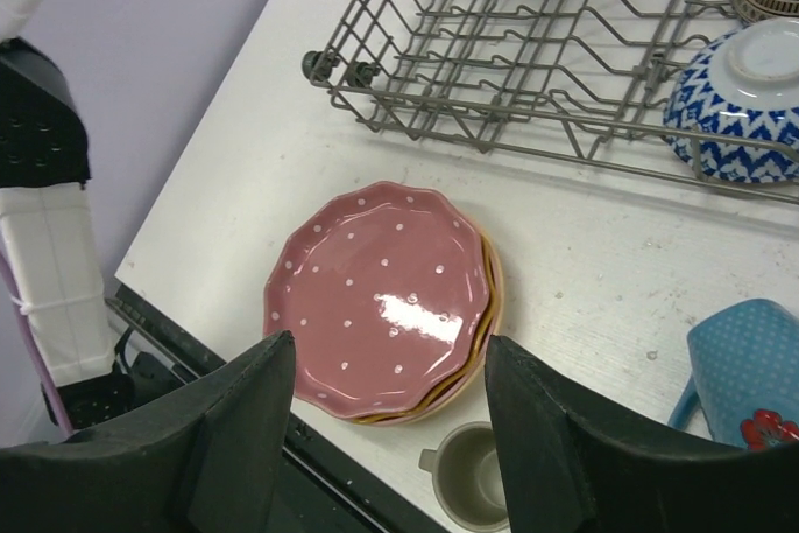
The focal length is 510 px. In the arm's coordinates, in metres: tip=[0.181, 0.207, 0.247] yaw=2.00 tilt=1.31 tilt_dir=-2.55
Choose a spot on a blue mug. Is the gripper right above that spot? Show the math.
Blue mug: pixel (777, 390)
Going straight down, the gripper lands at: (580, 425)
Offset right in the picture ~ 0.109 m
Offset up in the picture ~ 0.002 m
Picture right, in the arm's axes = (cos(yaw), sin(yaw)) = (cos(2.00), sin(2.00)) = (-0.416, 0.909)
Picture up, in the arm's axes = (-sin(yaw), cos(yaw)) = (-0.909, -0.416)
Move = offset right * picture right + offset up * picture up = 0.109 * (-0.416, 0.909) + 0.002 * (-0.909, -0.416) = (-0.047, 0.098) m
Goal = tip + move = (0.181, 0.207) + (-0.047, 0.098) = (0.134, 0.305) m
Distance to move = sqrt((-0.047)**2 + 0.098**2) = 0.109 m
Lined up (within 0.02 m)? 0.109 >= 0.02, so no
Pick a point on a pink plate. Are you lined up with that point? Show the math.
Pink plate: pixel (375, 288)
Going straight down, the gripper lands at: (580, 425)
Offset right in the picture ~ -0.139 m
Offset up in the picture ~ 0.112 m
Picture right, in the arm's axes = (cos(yaw), sin(yaw)) = (cos(2.00), sin(2.00)) = (-0.416, 0.909)
Picture up, in the arm's axes = (-sin(yaw), cos(yaw)) = (-0.909, -0.416)
Move = offset right * picture right + offset up * picture up = -0.139 * (-0.416, 0.909) + 0.112 * (-0.909, -0.416) = (-0.044, -0.173) m
Goal = tip + move = (0.181, 0.207) + (-0.044, -0.173) = (0.137, 0.034) m
Distance to move = sqrt((-0.044)**2 + (-0.173)**2) = 0.179 m
Lined up (within 0.02 m)? 0.179 >= 0.02, so no
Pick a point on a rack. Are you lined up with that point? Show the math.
Rack: pixel (530, 78)
Going straight down, the gripper lands at: (580, 425)
Offset right in the picture ~ -0.003 m
Offset up in the picture ~ 0.313 m
Picture right, in the arm's axes = (cos(yaw), sin(yaw)) = (cos(2.00), sin(2.00)) = (-0.416, 0.909)
Picture up, in the arm's axes = (-sin(yaw), cos(yaw)) = (-0.909, -0.416)
Move = offset right * picture right + offset up * picture up = -0.003 * (-0.416, 0.909) + 0.313 * (-0.909, -0.416) = (-0.283, -0.133) m
Goal = tip + move = (0.181, 0.207) + (-0.283, -0.133) = (-0.102, 0.074) m
Distance to move = sqrt((-0.283)**2 + (-0.133)**2) = 0.313 m
Lined up (within 0.02 m)? 0.313 >= 0.02, so no
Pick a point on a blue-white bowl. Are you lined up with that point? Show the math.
Blue-white bowl: pixel (773, 86)
Going straight down, the gripper lands at: (580, 425)
Offset right in the picture ~ 0.151 m
Offset up in the picture ~ 0.178 m
Picture right, in the arm's axes = (cos(yaw), sin(yaw)) = (cos(2.00), sin(2.00)) = (-0.416, 0.909)
Picture up, in the arm's axes = (-sin(yaw), cos(yaw)) = (-0.909, -0.416)
Move = offset right * picture right + offset up * picture up = 0.151 * (-0.416, 0.909) + 0.178 * (-0.909, -0.416) = (-0.225, 0.063) m
Goal = tip + move = (0.181, 0.207) + (-0.225, 0.063) = (-0.044, 0.270) m
Distance to move = sqrt((-0.225)**2 + 0.063**2) = 0.234 m
Lined up (within 0.02 m)? 0.234 >= 0.02, so no
